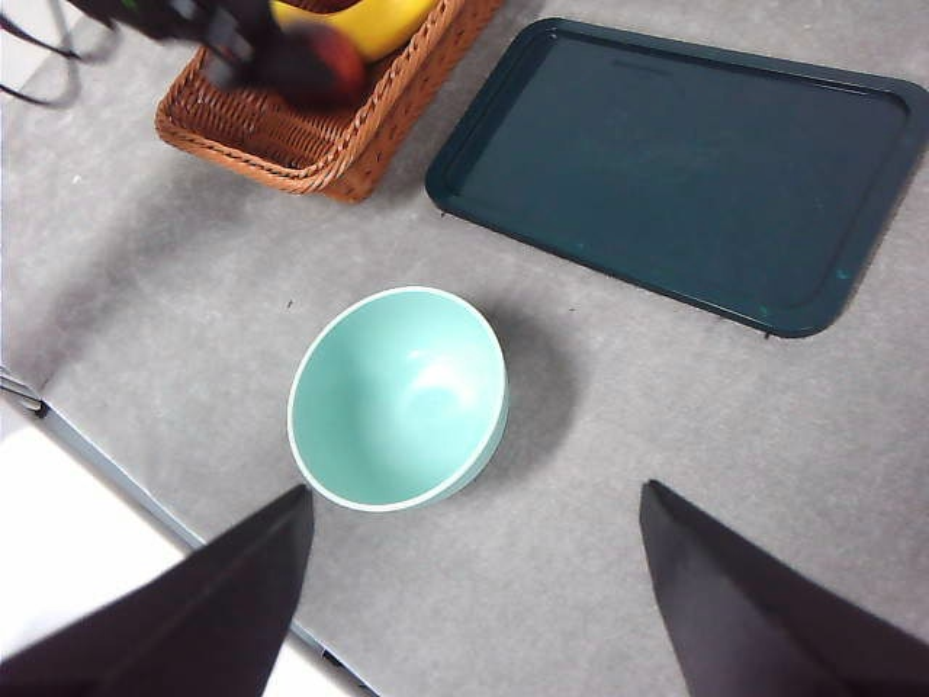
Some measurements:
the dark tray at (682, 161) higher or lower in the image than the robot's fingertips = Higher.
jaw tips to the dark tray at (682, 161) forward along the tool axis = 30 centimeters.
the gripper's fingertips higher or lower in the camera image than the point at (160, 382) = Lower.
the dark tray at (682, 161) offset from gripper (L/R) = Right by 12 centimeters.
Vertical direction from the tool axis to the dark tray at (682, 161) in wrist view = Up.
